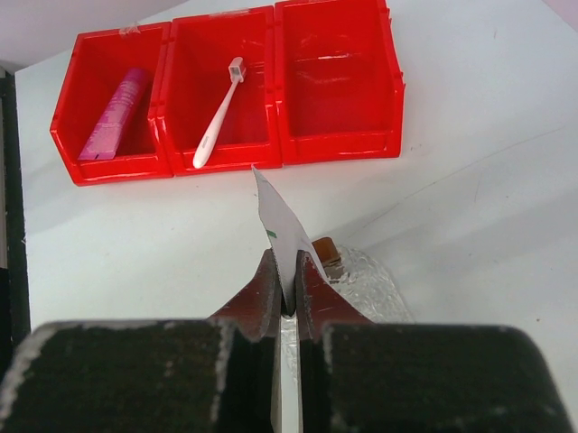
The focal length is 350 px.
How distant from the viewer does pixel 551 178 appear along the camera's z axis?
35.2 cm

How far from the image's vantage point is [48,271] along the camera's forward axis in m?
0.40

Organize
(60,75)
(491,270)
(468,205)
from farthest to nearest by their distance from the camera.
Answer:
(60,75) → (468,205) → (491,270)

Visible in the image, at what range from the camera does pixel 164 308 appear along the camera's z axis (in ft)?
1.18

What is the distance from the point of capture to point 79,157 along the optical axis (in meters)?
0.39

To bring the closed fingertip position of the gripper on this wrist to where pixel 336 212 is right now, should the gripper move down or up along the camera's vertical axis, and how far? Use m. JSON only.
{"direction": "up", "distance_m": 0.024}

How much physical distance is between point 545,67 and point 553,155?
11.9cm

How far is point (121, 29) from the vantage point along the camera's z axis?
413mm

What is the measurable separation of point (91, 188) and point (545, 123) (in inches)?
20.67

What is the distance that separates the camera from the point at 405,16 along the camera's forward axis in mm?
463

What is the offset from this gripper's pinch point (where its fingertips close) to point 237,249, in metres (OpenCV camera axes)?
(-0.057, 0.015, 0.222)

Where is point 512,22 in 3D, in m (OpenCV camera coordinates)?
(0.272, -0.245, 0.433)

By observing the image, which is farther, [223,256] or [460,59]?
[460,59]

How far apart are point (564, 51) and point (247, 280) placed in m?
0.45

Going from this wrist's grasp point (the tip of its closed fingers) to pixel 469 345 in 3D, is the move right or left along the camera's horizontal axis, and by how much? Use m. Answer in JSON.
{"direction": "right", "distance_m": 0.018}

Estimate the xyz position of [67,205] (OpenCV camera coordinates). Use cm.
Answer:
(-27.5, -1.7, 42.7)

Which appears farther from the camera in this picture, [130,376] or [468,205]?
[468,205]

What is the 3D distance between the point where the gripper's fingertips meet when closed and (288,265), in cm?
2.9

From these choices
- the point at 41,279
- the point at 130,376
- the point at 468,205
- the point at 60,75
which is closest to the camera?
the point at 130,376

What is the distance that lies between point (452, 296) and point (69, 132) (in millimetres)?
431

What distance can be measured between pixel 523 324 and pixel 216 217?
31.3 cm

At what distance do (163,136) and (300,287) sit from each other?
1.027 feet

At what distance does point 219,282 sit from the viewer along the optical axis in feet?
1.18

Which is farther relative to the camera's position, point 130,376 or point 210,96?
point 210,96

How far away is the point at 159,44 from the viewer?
42.3 cm

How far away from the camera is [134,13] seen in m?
0.57

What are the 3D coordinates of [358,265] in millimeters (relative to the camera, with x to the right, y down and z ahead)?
(63, 46, 345)
